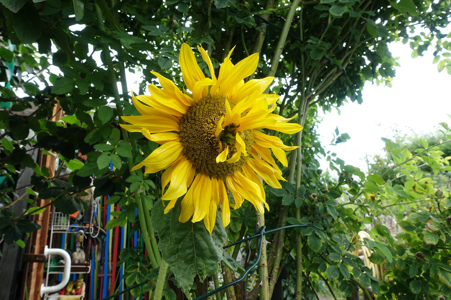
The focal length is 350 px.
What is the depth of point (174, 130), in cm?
44.8
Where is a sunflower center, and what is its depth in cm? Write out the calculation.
Location: (207, 139)
Opposite edges: (197, 102), (226, 176)
Span in the image = √((226 − 197)² + (176 − 102)²) = 79 px
Actual span ≈ 10.0 cm
Depth = focal length × actual span ÷ span in the image = 350 × 10.0 ÷ 79 = 44.3 cm
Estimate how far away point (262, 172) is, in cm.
50.6
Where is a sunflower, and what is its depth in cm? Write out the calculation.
Location: (212, 137)
Opposite edges: (197, 46), (228, 223)
Span in the image = √((228 − 197)² + (223 − 46)²) = 180 px
Actual span ≈ 22.6 cm
Depth = focal length × actual span ÷ span in the image = 350 × 22.6 ÷ 180 = 43.9 cm
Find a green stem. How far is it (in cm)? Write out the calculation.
Location: (124, 133)
Opposite edges: (97, 6), (155, 266)
Span in the image = √((155 − 97)² + (266 − 6)²) = 266 px
Actual span ≈ 49.7 cm
Depth = focal length × actual span ÷ span in the image = 350 × 49.7 ÷ 266 = 65.4 cm
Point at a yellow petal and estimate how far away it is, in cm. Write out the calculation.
Location: (151, 123)
Opposite edges: (120, 124), (179, 126)
Span in the image = √((179 − 120)² + (126 − 124)²) = 59 px
Actual span ≈ 7.4 cm
Depth = focal length × actual span ÷ span in the image = 350 × 7.4 ÷ 59 = 43.9 cm
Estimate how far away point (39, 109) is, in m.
0.949
